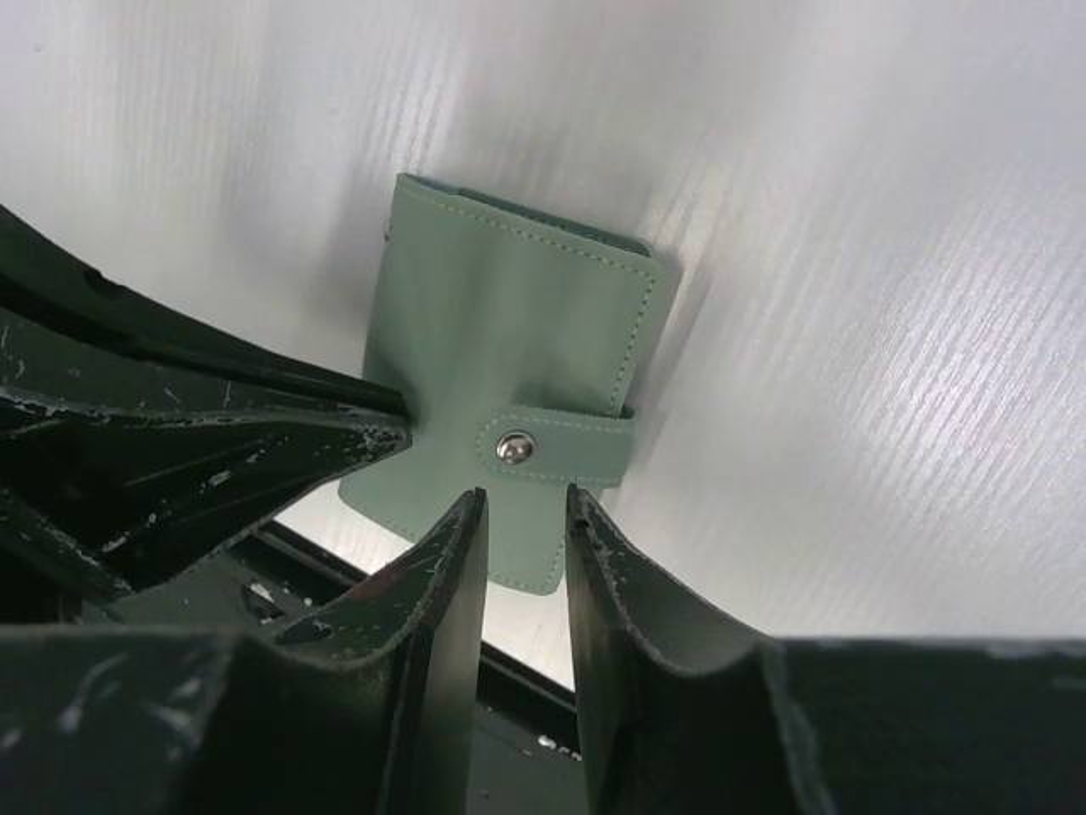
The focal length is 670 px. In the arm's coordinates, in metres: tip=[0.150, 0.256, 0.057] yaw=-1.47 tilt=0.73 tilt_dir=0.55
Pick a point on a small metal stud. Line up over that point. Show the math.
Small metal stud: at (515, 445)
Going straight down, the gripper lands at: (569, 464)
Offset right in the picture ~ -0.014 m
Offset up in the picture ~ 0.005 m
Picture right, in the arm's axes = (cos(yaw), sin(yaw)) = (cos(-1.47), sin(-1.47)) = (0.101, -0.995)
Picture up, in the arm's axes = (-sin(yaw), cos(yaw)) = (0.995, 0.101)
Move = offset right * picture right + offset up * picture up = -0.014 * (0.101, -0.995) + 0.005 * (0.995, 0.101) = (0.004, 0.014) m
Goal = tip + move = (0.150, 0.256) + (0.004, 0.014) = (0.154, 0.270) m
Distance to move = sqrt(0.004**2 + 0.014**2) = 0.015 m
Lined up before moving (within 0.02 m)? 0.015 < 0.02, so yes
